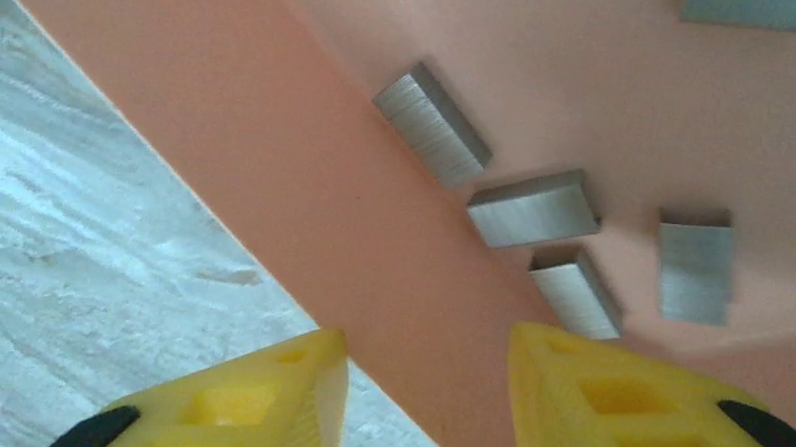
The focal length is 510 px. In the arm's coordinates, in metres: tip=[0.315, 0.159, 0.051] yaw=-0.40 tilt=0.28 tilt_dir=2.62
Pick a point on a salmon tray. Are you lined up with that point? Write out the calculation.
Salmon tray: at (262, 76)
Spot straight below the gripper: (457, 268)
Gap right in the image ≈ -0.041 m
Gap up in the image ≈ 0.043 m
Image right, in the arm's axes = (cos(yaw), sin(yaw)) = (cos(-0.40), sin(-0.40)) = (0.921, -0.389)
Image up, in the arm's axes = (-sin(yaw), cos(yaw)) = (0.389, 0.921)
Move = gap right × image right + gap up × image up = -0.041 × (0.921, -0.389) + 0.043 × (0.389, 0.921) = (-0.021, 0.056) m
New position = tip + move = (0.315, 0.159) + (-0.021, 0.056) = (0.294, 0.215) m
Length of the move = √((-0.021)² + 0.056²) = 0.060 m
Lined up (within 0.02 m)? 0.060 ≥ 0.02, so no
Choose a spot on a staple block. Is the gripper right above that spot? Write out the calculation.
Staple block: at (577, 292)
Spot straight below the gripper: (457, 268)
Gap right in the image ≈ 0.028 m
Gap up in the image ≈ -0.009 m
Image right, in the arm's axes = (cos(yaw), sin(yaw)) = (cos(-0.40), sin(-0.40)) = (0.921, -0.389)
Image up, in the arm's axes = (-sin(yaw), cos(yaw)) = (0.389, 0.921)
Move = gap right × image right + gap up × image up = 0.028 × (0.921, -0.389) + (-0.009) × (0.389, 0.921) = (0.022, -0.019) m
New position = tip + move = (0.315, 0.159) + (0.022, -0.019) = (0.337, 0.140) m
Length of the move = √(0.022² + (-0.019)²) = 0.029 m
Lined up (within 0.02 m)? 0.029 ≥ 0.02, so no
